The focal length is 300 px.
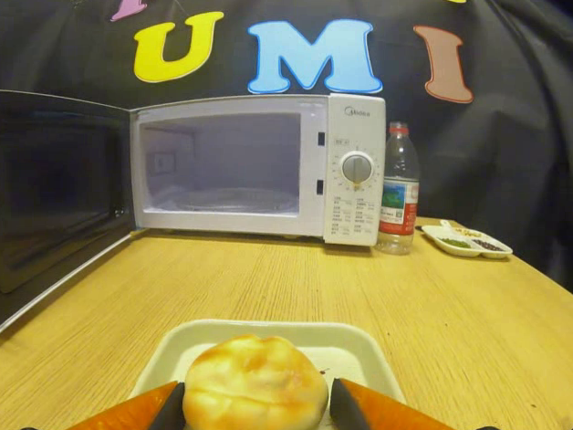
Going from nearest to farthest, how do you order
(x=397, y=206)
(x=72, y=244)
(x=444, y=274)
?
(x=72, y=244), (x=444, y=274), (x=397, y=206)

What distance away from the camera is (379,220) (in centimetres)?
40.6

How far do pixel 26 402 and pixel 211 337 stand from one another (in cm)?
16.5

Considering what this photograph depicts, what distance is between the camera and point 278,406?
0.323 ft

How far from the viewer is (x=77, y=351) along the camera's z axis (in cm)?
17.9

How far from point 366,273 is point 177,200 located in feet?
1.094

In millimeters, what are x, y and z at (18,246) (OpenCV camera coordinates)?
(-273, 19, 215)

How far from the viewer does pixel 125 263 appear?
1.218 feet

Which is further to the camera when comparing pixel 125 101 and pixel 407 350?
pixel 125 101

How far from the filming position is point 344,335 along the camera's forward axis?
0.203 meters

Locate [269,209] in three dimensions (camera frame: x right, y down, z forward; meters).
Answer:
(-0.026, -0.010, 0.471)

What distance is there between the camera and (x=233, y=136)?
0.440 meters

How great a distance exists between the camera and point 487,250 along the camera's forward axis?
0.429 meters

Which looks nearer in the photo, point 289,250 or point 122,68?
point 289,250

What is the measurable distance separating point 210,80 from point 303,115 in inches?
19.79

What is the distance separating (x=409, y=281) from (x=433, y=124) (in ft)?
1.837

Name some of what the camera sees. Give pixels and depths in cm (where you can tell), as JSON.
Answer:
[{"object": "small divided dish", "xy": [465, 239], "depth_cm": 48.2}, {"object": "wooden table", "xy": [472, 321], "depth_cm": 23.9}, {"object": "water bottle", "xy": [399, 189]}, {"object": "cream rectangular plate", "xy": [349, 341], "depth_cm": 20.0}, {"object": "round golden bun", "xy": [253, 396], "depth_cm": 10.1}]

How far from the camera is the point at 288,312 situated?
262 millimetres
